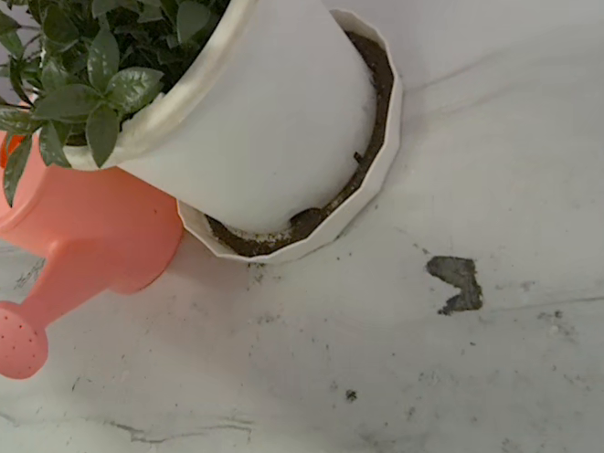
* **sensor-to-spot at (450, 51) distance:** 0.363 m
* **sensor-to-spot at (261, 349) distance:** 0.361 m
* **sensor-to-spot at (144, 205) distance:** 0.396 m
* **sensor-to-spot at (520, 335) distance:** 0.294 m
